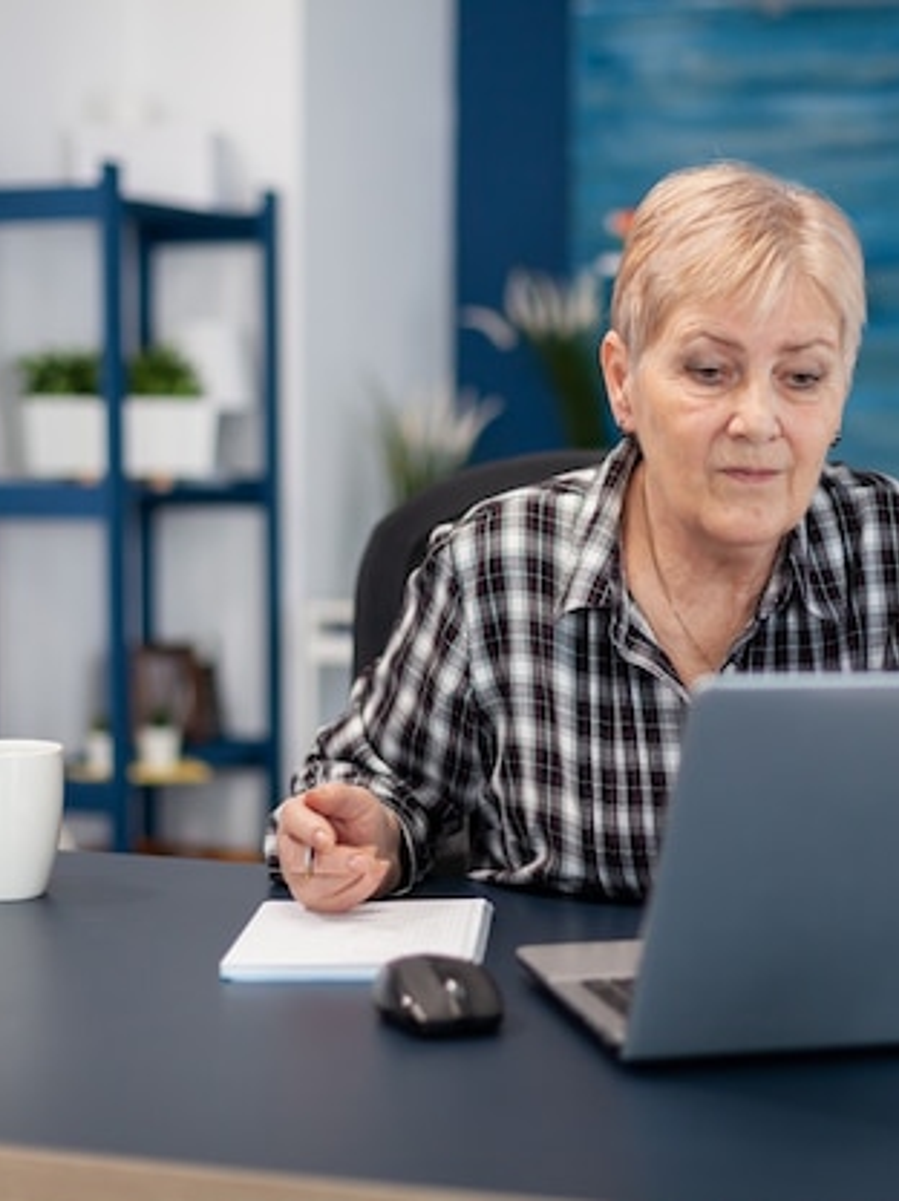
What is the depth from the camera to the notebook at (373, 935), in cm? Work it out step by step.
Edges: (233, 941), (488, 938)
Real size across the line of sight ≈ 16.3 cm
Apparent size = sqrt((488 - 233)^2 + (941 - 938)^2) = 255 px
Focal length ≈ 2310 px
Depth = focal length * real size / apparent size = 2310 * 16.3 / 255 = 147.7 cm
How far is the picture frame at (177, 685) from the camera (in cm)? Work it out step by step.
Edges: (188, 643), (188, 741)
Real size across the line of sight ≈ 19.1 cm
Apparent size = 741 - 643 = 98 px
Depth = focal length * real size / apparent size = 2310 * 19.1 / 98 = 450.2 cm
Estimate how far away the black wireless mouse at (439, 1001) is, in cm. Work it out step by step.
Edges: (374, 996), (501, 997)
Real size across the line of sight ≈ 7.1 cm
Apparent size = sqrt((501 - 374)^2 + (997 - 996)^2) = 127 px
Depth = focal length * real size / apparent size = 2310 * 7.1 / 127 = 129.1 cm
